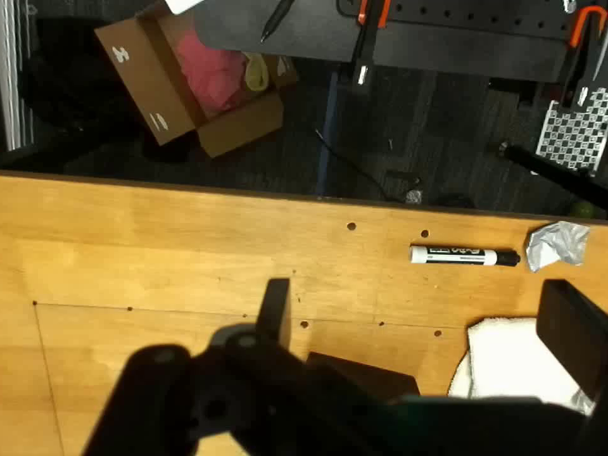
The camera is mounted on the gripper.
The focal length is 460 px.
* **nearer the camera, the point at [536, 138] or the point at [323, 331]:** the point at [323, 331]
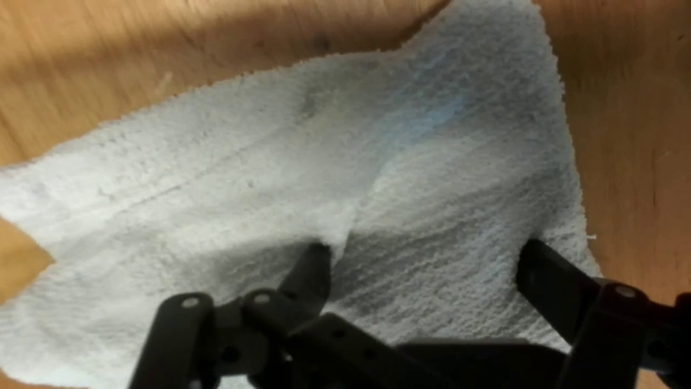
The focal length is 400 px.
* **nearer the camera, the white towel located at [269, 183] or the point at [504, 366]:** the point at [504, 366]
